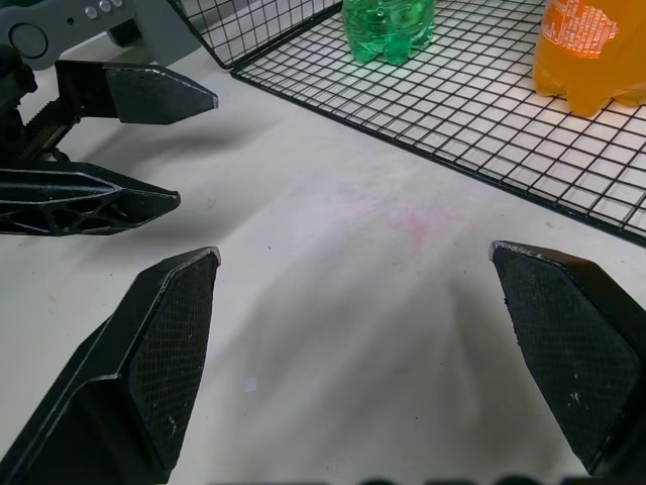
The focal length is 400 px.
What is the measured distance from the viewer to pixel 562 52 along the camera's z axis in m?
0.182

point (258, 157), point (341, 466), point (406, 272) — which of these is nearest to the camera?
point (341, 466)

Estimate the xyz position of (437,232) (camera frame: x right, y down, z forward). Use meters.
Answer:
(0.050, -0.003, 0.167)

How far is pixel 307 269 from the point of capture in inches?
6.64

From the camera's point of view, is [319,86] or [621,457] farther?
[319,86]

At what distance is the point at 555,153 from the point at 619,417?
0.155 meters

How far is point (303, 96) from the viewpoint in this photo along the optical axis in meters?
0.260

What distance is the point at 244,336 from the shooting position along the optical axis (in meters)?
0.153

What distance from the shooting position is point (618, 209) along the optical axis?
0.156 metres

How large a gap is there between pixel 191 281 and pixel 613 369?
0.077m

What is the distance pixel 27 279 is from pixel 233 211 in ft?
0.356

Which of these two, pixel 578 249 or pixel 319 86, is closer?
pixel 578 249

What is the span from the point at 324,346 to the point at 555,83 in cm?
17.2

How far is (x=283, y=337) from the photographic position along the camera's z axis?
14.9 cm

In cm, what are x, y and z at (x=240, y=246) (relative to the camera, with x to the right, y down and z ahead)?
(-3.6, 0.2, 18.4)

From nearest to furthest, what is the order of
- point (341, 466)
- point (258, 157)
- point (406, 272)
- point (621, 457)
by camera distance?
point (621, 457) < point (341, 466) < point (406, 272) < point (258, 157)

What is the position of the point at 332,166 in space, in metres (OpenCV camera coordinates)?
(0.008, -0.039, 0.210)

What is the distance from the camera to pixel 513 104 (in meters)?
0.215

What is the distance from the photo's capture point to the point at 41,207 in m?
0.123

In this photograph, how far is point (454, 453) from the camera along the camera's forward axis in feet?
0.369

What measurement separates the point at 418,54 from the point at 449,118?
7.9 cm

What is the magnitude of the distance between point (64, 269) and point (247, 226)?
9.5 cm

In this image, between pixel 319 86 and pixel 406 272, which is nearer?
pixel 406 272
